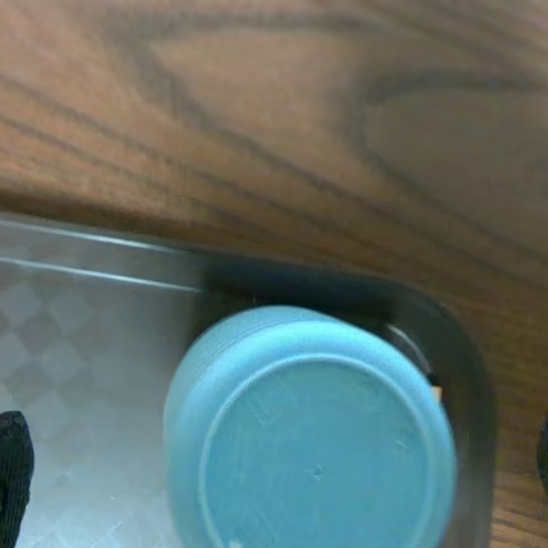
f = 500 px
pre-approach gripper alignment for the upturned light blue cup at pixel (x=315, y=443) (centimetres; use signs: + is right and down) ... 0.5, -0.3
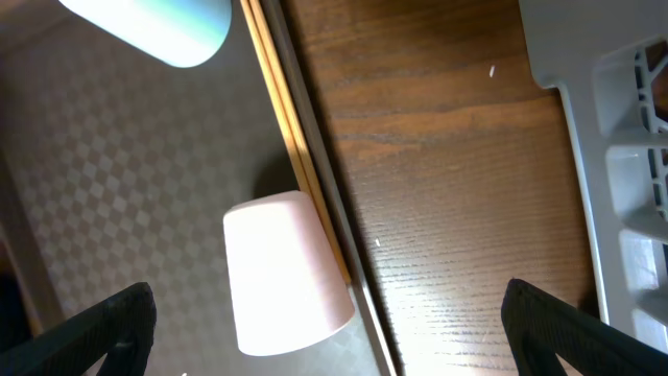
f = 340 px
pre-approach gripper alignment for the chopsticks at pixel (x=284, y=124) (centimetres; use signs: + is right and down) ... -3.4, -1.1
